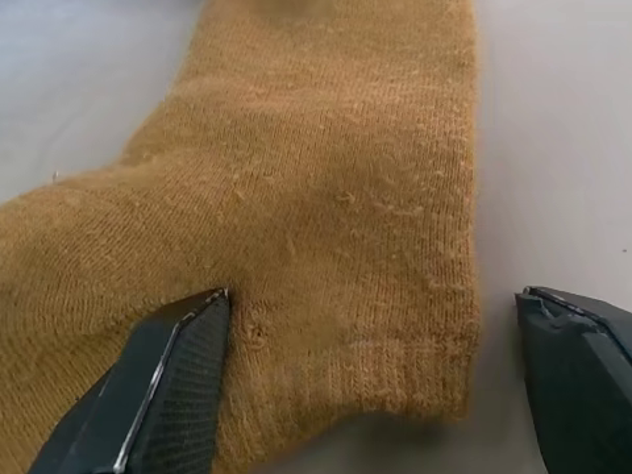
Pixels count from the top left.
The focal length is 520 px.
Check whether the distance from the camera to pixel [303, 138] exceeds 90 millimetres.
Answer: yes
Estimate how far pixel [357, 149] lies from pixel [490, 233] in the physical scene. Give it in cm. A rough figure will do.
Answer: 3 centimetres or so.
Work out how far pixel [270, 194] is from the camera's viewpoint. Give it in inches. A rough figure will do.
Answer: It's about 4 inches away.
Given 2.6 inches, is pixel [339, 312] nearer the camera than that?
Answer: no
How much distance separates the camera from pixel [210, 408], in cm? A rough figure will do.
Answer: The camera is 8 centimetres from pixel [210, 408].
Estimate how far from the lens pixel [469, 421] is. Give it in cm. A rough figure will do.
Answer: Estimated at 9 centimetres.
